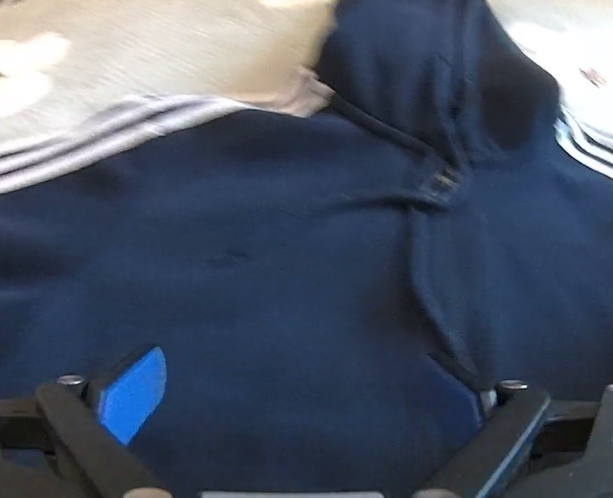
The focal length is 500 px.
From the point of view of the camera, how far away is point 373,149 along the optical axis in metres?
0.32

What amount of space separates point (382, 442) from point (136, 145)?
24.4 centimetres

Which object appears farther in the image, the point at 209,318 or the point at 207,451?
the point at 209,318

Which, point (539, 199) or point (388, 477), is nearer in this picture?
point (388, 477)

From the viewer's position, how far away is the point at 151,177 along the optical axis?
308mm

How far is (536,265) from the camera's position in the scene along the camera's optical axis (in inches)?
10.66

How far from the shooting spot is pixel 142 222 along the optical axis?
284 mm

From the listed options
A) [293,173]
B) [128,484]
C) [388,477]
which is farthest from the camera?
[293,173]

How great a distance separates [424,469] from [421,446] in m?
0.01

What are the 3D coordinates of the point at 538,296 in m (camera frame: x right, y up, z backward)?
(0.131, -0.027, -0.259)

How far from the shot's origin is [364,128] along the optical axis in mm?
331

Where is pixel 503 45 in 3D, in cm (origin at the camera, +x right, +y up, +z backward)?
(18.3, 18.6, -40.3)

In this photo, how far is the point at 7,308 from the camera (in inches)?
9.02

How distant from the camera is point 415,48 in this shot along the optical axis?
1.173 feet

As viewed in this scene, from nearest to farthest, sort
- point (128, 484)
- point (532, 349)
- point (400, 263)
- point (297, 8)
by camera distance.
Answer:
point (128, 484), point (532, 349), point (400, 263), point (297, 8)

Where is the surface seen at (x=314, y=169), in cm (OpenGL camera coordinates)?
(0.5, 5.1, -31.3)

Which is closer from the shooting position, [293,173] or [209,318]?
[209,318]

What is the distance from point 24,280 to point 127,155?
0.370 ft

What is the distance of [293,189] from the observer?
0.995 feet

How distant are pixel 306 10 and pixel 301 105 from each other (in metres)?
0.21

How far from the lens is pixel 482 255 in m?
0.28

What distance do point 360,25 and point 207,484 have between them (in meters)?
0.33

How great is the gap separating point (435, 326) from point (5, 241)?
0.25m
